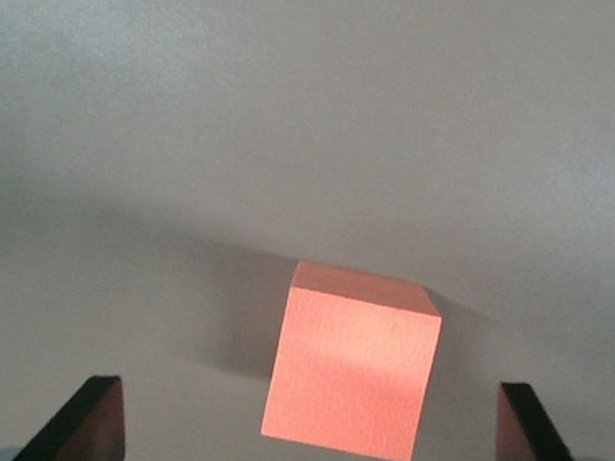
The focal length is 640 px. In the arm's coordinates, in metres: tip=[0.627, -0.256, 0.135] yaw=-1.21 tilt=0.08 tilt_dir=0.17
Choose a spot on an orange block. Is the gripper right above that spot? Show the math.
Orange block: at (350, 358)
Where the gripper would land: (321, 334)
Offset right in the picture ~ 0.011 m
Offset up in the picture ~ -0.011 m
Picture right, in the arm's axes = (cos(yaw), sin(yaw)) = (cos(-1.21), sin(-1.21)) = (0.353, -0.936)
Picture up, in the arm's axes = (-sin(yaw), cos(yaw)) = (0.936, 0.353)
Move = offset right * picture right + offset up * picture up = 0.011 * (0.353, -0.936) + (-0.011) * (0.936, 0.353) = (-0.006, -0.014) m
Goal = tip + move = (0.627, -0.256) + (-0.006, -0.014) = (0.621, -0.270) m
Distance to move = sqrt((-0.006)**2 + (-0.014)**2) = 0.015 m
Lined up (within 0.02 m)? 0.015 < 0.02, so yes
